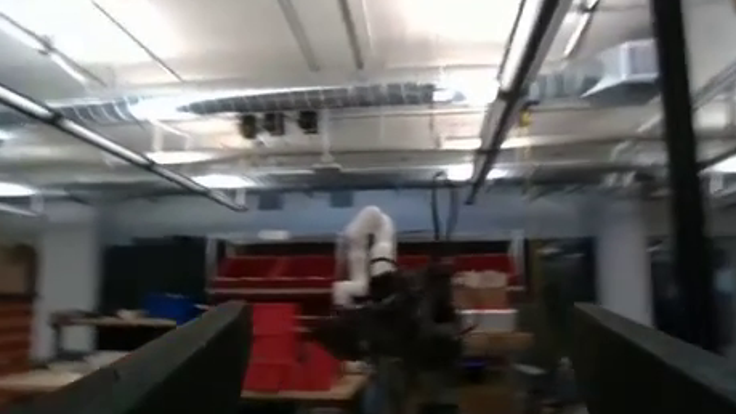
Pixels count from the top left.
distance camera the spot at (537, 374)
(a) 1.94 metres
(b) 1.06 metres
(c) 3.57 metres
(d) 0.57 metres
(c) 3.57 metres
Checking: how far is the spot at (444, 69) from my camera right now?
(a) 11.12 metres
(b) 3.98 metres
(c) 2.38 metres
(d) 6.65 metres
(b) 3.98 metres
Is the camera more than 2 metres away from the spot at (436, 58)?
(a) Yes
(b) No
(a) Yes
